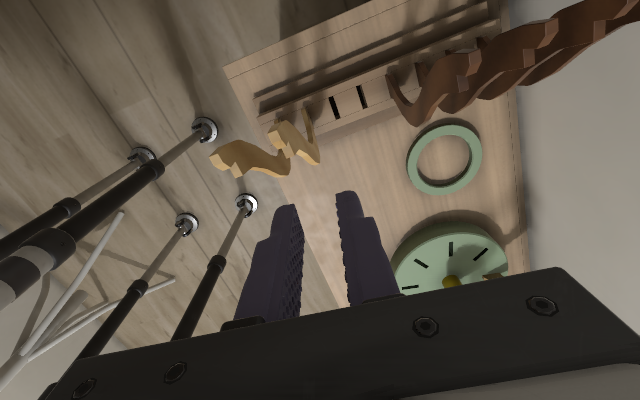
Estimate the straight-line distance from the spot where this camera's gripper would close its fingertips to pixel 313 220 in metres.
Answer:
0.328

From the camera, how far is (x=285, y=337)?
6.1cm

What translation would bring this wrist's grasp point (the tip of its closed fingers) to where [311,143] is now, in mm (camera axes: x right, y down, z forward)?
(-8, -66, 155)

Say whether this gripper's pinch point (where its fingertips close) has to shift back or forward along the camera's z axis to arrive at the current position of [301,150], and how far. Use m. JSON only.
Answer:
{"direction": "forward", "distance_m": 0.066}

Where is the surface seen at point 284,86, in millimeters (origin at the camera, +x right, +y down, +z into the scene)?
(-45, -144, 379)

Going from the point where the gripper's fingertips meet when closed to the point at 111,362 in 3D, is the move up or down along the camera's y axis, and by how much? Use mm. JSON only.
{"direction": "down", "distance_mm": 29}

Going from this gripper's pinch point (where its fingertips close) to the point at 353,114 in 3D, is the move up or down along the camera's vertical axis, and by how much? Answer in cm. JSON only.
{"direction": "up", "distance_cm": 11.5}

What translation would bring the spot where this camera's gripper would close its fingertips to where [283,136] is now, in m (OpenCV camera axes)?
(-0.021, -0.044, 0.018)

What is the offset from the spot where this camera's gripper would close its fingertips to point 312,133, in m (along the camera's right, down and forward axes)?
(-0.008, -0.083, 0.186)

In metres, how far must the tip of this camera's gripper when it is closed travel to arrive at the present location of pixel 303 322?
0.091

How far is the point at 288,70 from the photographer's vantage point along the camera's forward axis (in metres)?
0.380

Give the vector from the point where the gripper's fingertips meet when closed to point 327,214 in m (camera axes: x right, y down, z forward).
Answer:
(0.012, 0.016, 0.322)

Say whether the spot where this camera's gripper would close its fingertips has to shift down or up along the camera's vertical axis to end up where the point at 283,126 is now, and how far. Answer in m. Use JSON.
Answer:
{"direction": "up", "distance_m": 0.052}

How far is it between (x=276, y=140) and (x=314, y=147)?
149 millimetres

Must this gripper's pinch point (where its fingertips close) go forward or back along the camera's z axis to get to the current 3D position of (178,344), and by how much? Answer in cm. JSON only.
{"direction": "back", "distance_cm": 8.6}

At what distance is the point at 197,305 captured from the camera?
72.7 cm

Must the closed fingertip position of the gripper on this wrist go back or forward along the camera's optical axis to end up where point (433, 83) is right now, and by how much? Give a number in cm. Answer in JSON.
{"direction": "forward", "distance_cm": 5.3}

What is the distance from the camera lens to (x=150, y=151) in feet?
3.757
